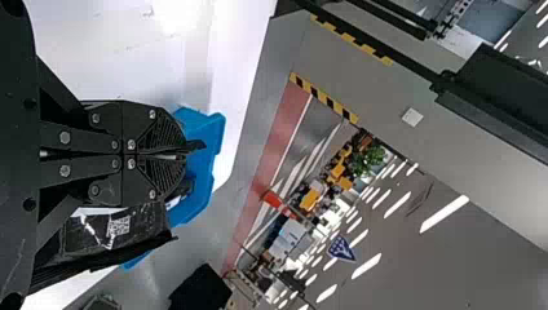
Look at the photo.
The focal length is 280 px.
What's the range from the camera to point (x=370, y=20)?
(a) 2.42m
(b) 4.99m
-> a
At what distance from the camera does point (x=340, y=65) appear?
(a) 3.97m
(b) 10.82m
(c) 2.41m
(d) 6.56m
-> c
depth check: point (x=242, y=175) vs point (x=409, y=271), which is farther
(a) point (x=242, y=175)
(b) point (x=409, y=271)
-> b
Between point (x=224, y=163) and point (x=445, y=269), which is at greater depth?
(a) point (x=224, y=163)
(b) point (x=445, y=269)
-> b
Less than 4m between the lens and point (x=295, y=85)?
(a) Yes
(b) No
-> a
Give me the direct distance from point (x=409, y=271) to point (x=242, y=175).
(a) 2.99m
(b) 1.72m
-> a
